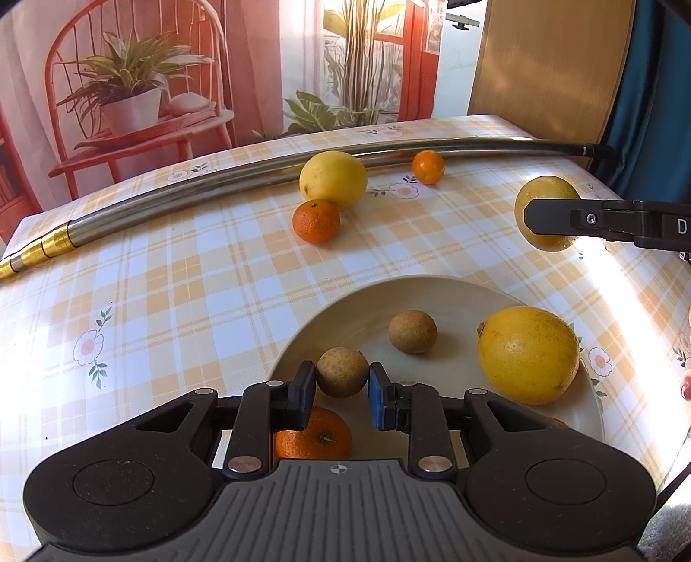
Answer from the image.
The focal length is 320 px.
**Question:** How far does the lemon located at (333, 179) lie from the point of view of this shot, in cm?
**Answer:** 25.5 centimetres

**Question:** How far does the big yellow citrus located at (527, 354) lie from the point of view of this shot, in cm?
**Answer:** 14.1 centimetres

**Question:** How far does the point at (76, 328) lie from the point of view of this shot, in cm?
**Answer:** 19.5 centimetres

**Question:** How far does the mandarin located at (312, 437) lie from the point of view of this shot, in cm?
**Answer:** 12.8 centimetres

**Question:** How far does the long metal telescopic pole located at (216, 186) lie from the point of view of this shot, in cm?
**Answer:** 28.9 centimetres

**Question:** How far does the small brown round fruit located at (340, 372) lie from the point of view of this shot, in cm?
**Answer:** 13.3 centimetres

